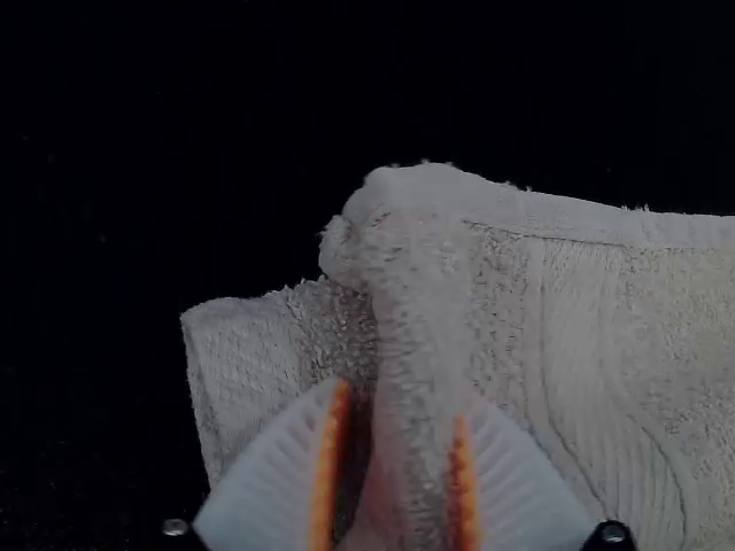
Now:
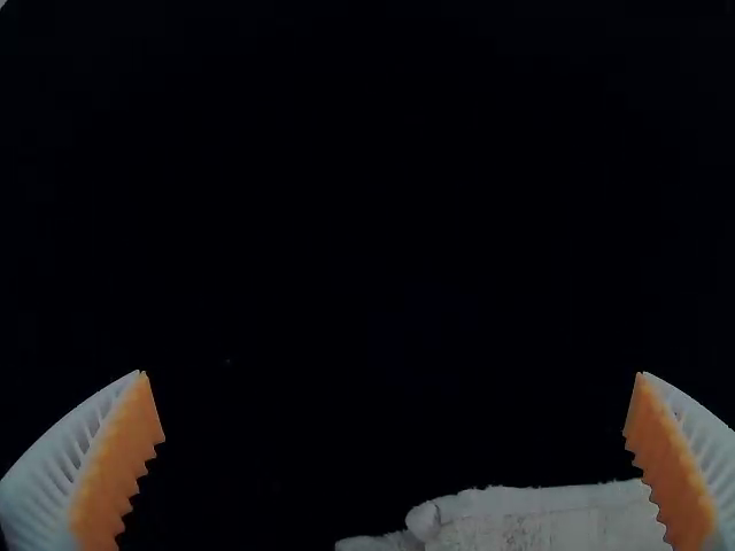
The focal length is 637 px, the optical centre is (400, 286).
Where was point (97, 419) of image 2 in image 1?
on the gripper
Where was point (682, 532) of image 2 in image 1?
on the gripper
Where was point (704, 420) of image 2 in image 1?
on the gripper
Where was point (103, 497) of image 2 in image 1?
on the gripper
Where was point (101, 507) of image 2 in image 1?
on the gripper
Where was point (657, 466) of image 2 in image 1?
on the gripper
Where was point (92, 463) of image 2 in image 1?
on the gripper
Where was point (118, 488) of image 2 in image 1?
on the gripper
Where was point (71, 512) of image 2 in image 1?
on the gripper
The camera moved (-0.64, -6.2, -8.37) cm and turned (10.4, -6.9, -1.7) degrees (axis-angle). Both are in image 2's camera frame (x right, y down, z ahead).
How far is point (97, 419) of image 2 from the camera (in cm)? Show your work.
Match in image 1: it moves with the camera, so can't triangulate
Depth ≈ 10.3 cm
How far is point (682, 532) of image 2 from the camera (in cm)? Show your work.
Match in image 1: it moves with the camera, so can't triangulate
Depth ≈ 9.3 cm
